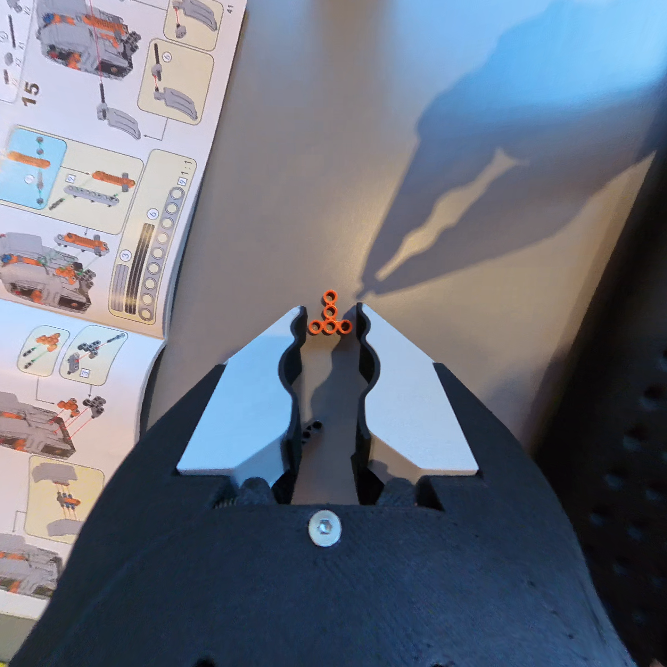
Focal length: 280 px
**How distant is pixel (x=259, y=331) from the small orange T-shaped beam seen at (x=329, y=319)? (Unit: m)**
~0.041 m

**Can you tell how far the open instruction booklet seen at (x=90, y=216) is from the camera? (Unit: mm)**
About 144 mm from the camera.

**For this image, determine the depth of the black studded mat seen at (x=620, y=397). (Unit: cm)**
14.2 cm or so.

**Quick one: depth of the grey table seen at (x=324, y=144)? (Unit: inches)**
I'd estimate 5.9 in.

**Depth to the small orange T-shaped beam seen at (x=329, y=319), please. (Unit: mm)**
Roughly 151 mm.

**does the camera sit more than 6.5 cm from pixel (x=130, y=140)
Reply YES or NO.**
YES.

